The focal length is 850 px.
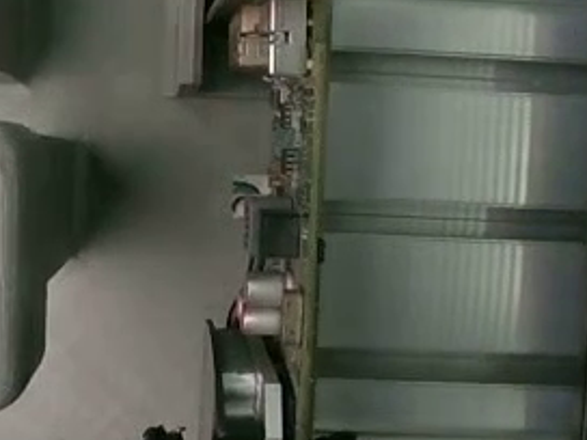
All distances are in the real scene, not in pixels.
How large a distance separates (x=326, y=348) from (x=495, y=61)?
0.289ft

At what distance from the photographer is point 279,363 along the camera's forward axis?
0.15m

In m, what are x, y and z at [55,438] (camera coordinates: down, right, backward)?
(0.058, -0.063, -0.220)

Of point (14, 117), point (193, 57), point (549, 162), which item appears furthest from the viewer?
point (549, 162)

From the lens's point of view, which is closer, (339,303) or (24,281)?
(24,281)

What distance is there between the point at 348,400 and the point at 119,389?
6.2 cm

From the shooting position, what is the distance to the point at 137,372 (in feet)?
0.73

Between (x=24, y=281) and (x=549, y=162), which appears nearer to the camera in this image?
(x=24, y=281)

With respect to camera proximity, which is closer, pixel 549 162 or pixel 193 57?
pixel 193 57

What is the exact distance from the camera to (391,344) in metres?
0.23

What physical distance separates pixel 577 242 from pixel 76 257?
133mm

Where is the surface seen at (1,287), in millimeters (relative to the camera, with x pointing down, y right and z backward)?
(6, -28, -78)

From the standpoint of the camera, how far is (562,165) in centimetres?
23.4

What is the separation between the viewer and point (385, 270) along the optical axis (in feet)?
0.76

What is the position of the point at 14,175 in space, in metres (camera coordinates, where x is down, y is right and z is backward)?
(-0.004, -0.027, -0.078)

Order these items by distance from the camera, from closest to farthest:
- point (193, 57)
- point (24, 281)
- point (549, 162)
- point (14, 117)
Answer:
1. point (24, 281)
2. point (193, 57)
3. point (14, 117)
4. point (549, 162)

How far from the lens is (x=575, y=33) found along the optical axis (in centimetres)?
23.1

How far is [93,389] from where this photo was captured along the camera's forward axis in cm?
22.0

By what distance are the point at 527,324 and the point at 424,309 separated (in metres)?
0.03

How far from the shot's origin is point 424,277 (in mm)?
233

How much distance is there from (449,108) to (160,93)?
0.08m

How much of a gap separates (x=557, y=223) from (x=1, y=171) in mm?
185

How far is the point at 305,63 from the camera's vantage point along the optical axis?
0.449ft
